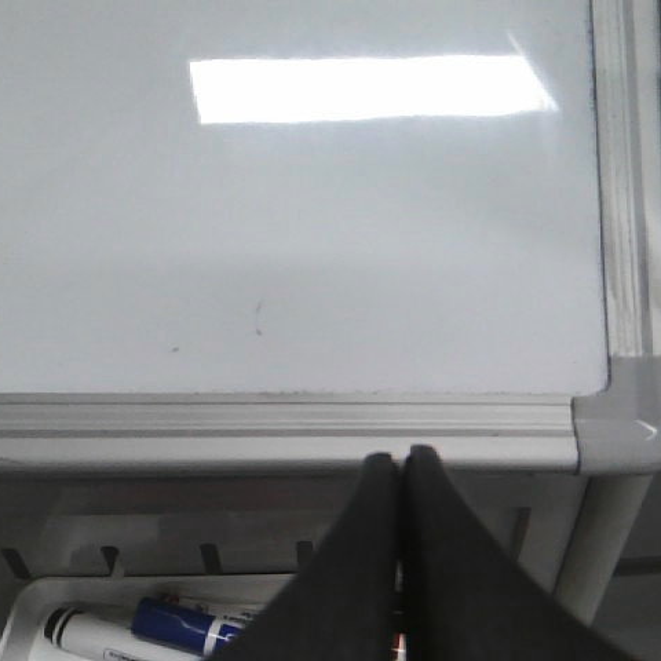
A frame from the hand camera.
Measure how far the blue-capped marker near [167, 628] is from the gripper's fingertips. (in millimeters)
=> 227 mm
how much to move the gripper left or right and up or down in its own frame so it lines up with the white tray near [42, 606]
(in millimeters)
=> 159 mm left, 155 mm down
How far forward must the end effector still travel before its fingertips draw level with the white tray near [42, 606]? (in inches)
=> 5.5 in
